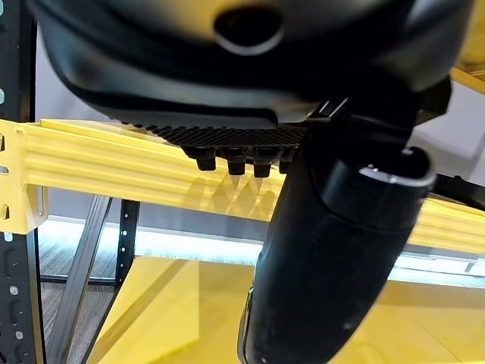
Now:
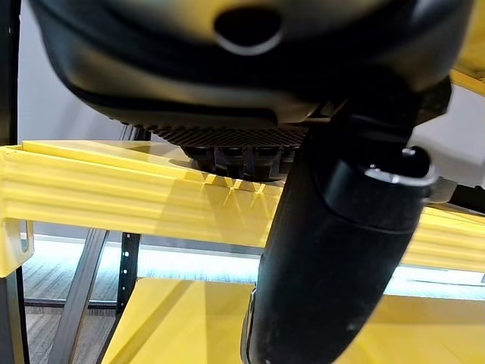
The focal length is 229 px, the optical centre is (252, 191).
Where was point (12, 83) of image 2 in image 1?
[31, 68]
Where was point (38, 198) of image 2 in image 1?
[54, 168]
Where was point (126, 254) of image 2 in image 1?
[124, 233]
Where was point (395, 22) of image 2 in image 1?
on the gripper
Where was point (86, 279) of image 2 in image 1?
[87, 252]
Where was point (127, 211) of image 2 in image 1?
[130, 182]
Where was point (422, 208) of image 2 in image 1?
on the gripper
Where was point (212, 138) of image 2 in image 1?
on the gripper
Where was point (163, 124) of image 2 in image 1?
on the gripper
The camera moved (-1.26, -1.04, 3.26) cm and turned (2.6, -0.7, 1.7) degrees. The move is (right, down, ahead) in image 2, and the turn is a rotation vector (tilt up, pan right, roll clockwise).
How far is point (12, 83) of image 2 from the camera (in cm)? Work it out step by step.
In image 1: (31, 68)
Lens distortion: small
Corrected for the turn = (31, 68) rotated by (-2.6, 0.7, -1.7) degrees = (38, 89)
Parallax in x = 38 - 12 = 26 px
Pixels from centre = 38 - 252 = -214 px
Depth = (focal length × move right - pixels from centre × move ahead) / parallax = (229 × (-1.26) - (-214) × 3.26) / 26 = (-288.54 - (-697.64)) / 26 = 409.1 / 26 = 15.7 cm
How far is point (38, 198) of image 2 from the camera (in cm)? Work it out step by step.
In image 1: (54, 168)
Lens distortion: small
Corrected for the turn = (54, 168) rotated by (-2.6, 0.7, -1.7) degrees = (59, 184)
Parallax in x = 59 - 38 = 21 px
Pixels from centre = 59 - 252 = -193 px
Depth = (focal length × move right - pixels from centre × move ahead) / parallax = (229 × (-1.26) - (-193) × 3.26) / 21 = (-288.54 - (-629.18)) / 21 = 340.64 / 21 = 16.2 cm
